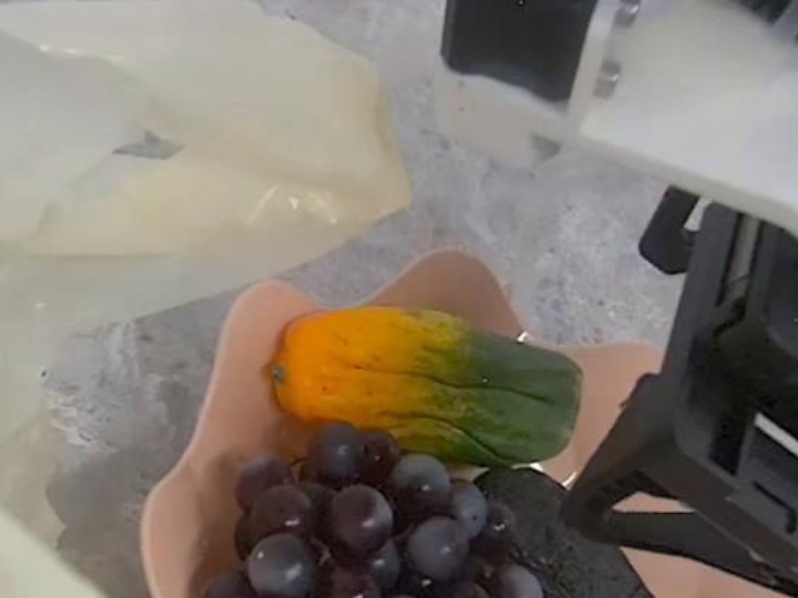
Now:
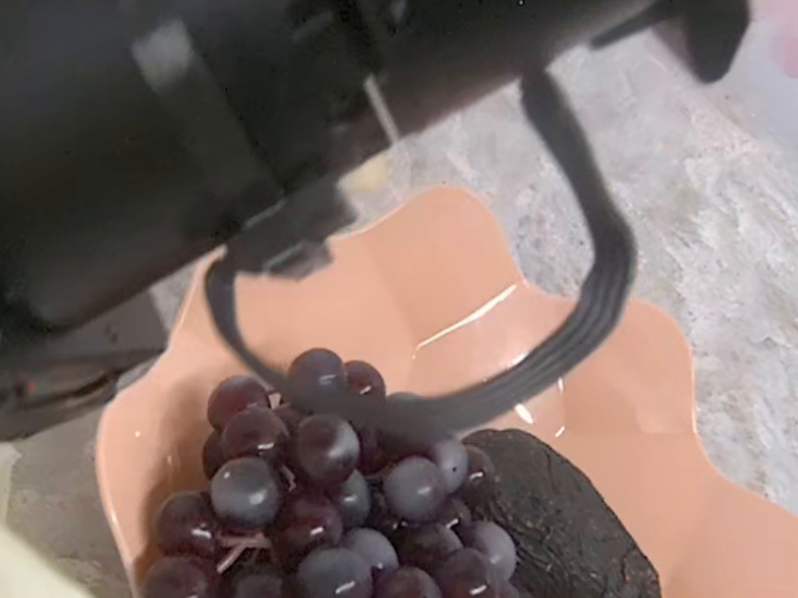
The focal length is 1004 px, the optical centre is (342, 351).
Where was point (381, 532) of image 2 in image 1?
[415, 595]
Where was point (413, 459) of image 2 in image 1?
[434, 519]
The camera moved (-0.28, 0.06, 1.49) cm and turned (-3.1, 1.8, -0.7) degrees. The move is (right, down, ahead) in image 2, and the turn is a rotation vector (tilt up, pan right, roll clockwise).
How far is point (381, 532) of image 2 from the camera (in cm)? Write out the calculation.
In image 1: (415, 595)
Lens distortion: small, but non-square pixels can throw off triangulation
Estimated depth ≈ 27.1 cm
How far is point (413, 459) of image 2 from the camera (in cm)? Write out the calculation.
In image 1: (434, 519)
Lens distortion: small, but non-square pixels can throw off triangulation
Estimated depth ≈ 28.1 cm
